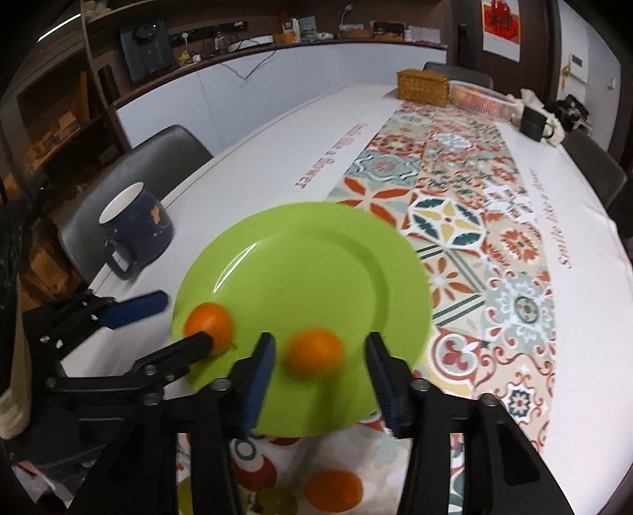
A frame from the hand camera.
- Are the camera and the patterned runner at (454,197) separated by more than 60 centimeters? Write 1 for yes and 0 for no.
= 0
- Where along the depth axis is the plate at (316,258), counting from the camera? (Unit: centimeters) Round it. Leave out the unit.
= 23
- Pixel (200,175) or pixel (324,272), farther from camera?
= pixel (200,175)
- Find the depth of pixel (175,348). (Unit: centimeters) Round it. Leave out the unit.
= 11
- What depth would a depth sensor at the camera report for pixel (383,302)? (Unit: centimeters) Round it. Leave out the unit.
= 19
- What depth does the camera see pixel (245,176) at? (Unit: centimeters) Round it. Leave out the unit.
= 36
- Tell me the distance from the camera to pixel (473,328). (Unit: centimeters) Round it. Leave out the unit.
= 17
- Work out how far pixel (502,268) is from the camera's viewpoint. (Unit: centimeters) Round it. Leave out the unit.
= 20
